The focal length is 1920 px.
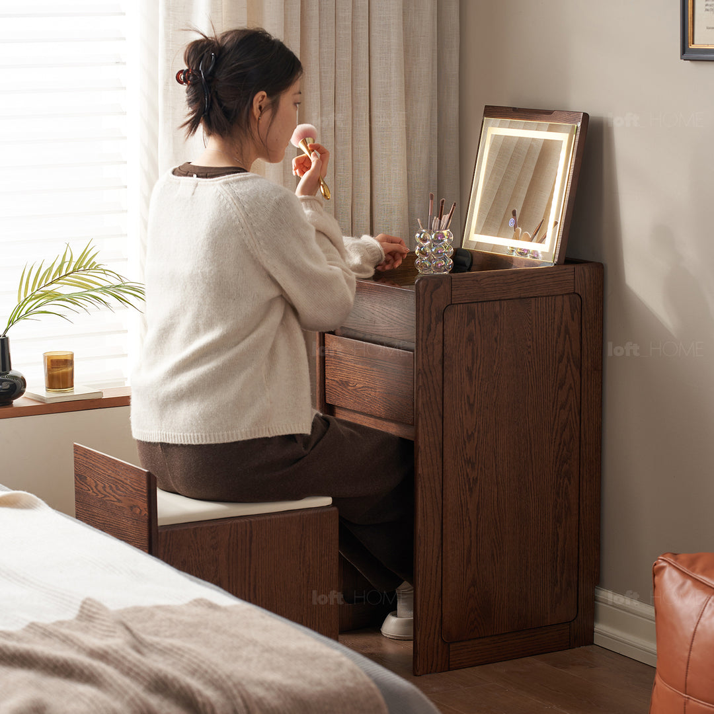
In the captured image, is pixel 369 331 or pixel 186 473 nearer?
pixel 186 473

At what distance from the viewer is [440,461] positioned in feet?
13.9

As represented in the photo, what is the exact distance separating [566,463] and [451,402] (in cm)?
45

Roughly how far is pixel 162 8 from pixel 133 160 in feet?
1.40

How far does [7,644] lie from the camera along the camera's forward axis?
1.91 metres

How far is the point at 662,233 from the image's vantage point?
4.31m

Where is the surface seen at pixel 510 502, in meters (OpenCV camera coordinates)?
(0.35, 0.34, 4.43)

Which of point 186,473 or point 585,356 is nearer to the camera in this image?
point 186,473

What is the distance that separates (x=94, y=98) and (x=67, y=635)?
9.88ft

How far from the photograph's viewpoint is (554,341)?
445 cm

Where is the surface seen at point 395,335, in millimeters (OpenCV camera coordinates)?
(86, -49, 4335)

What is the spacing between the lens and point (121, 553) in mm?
2487

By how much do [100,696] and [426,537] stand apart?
2.52m

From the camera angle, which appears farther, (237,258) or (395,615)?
(395,615)

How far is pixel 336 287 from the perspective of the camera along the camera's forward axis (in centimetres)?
382

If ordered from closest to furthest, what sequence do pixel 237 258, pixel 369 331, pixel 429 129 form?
pixel 237 258 < pixel 369 331 < pixel 429 129

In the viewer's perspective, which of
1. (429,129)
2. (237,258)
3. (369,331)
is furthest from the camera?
(429,129)

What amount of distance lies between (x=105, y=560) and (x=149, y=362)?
1.46 meters

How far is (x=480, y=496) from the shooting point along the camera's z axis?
4.36 meters

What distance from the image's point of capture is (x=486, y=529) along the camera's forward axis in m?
4.39

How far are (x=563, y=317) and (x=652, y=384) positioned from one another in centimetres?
26

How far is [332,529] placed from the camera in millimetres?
3876

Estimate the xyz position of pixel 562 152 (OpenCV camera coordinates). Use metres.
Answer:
(0.49, -0.48, 4.54)
